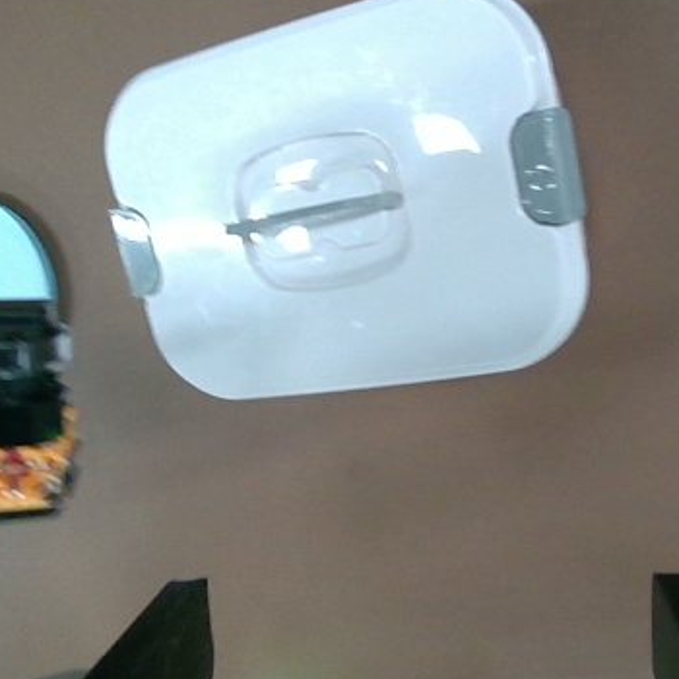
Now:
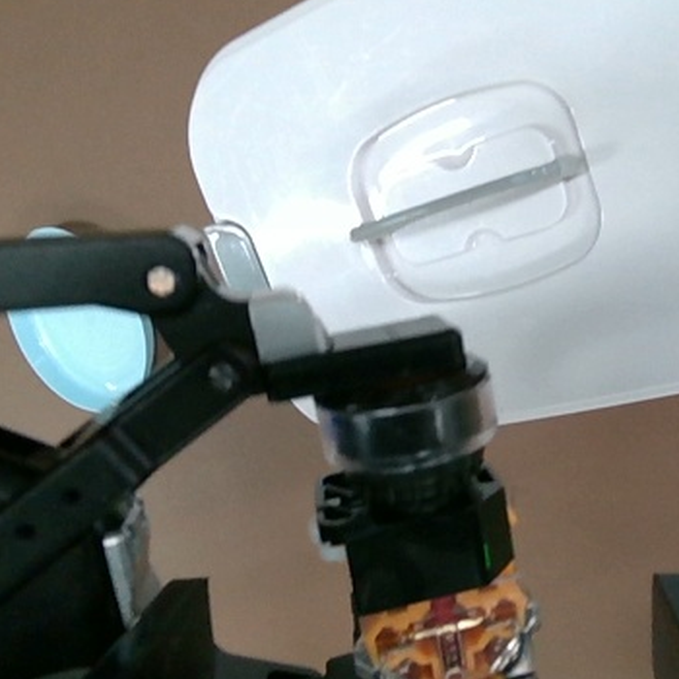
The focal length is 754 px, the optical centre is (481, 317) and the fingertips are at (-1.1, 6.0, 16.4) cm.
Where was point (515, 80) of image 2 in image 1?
[357, 132]
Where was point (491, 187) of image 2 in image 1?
[334, 207]
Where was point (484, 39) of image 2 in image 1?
[338, 99]
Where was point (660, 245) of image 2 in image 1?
[448, 265]
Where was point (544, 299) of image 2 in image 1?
[365, 296]
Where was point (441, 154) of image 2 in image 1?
[301, 178]
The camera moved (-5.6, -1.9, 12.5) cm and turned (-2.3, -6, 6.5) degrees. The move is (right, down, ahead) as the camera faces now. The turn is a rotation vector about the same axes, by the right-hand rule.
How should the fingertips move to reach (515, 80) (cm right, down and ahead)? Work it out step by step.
Match in image 1: (357, 132)
Lens distortion: small
Without the rotation = (357, 132) rotated by (2.3, 6, -6.5) degrees = (414, 113)
Disparity in x = 414 - 515 = -101 px
Pixels from centre = 414 - 481 = -67 px
Depth = (focal length * move right - pixels from centre * move ahead) / disparity = (754 * (-5.6) - (-67) * 12.5) / (-101) = (-4222.4 - (-837.5)) / (-101) = -3384.9 / (-101) = 33.5 cm
Right of the camera = (x - centre x) * depth / focal length = (515 - 481) * 33.5 / 754 = 1.5 cm
Down from the camera = (y - centre y) * depth / focal length = (80 - 317) * 33.5 / 754 = -10.5 cm
From the fingertips = (right, down, depth) - fingertips = (1.5, -10.5, 33.5) - (-1.1, 6.0, 16.4) = (2.6, -16.5, 17.1) cm
Is that point where the fingertips would close? no
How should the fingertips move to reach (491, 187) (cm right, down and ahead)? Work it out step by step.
Match in image 1: (334, 207)
Lens distortion: small
Without the rotation = (334, 207) rotated by (2.3, 6, -6.5) degrees = (401, 191)
Disparity in x = 401 - 491 = -90 px
Pixels from centre = 401 - 481 = -80 px
Depth = (focal length * move right - pixels from centre * move ahead) / disparity = (754 * (-5.6) - (-80) * 12.5) / (-90) = (-4222.4 - (-1000)) / (-90) = -3222.4 / (-90) = 35.8 cm
Right of the camera = (x - centre x) * depth / focal length = (491 - 481) * 35.8 / 754 = 0.5 cm
Down from the camera = (y - centre y) * depth / focal length = (187 - 317) * 35.8 / 754 = -6.2 cm
From the fingertips = (right, down, depth) - fingertips = (0.5, -6.2, 35.8) - (-1.1, 6.0, 16.4) = (1.6, -12.2, 19.4) cm
Is that point where the fingertips would close? no
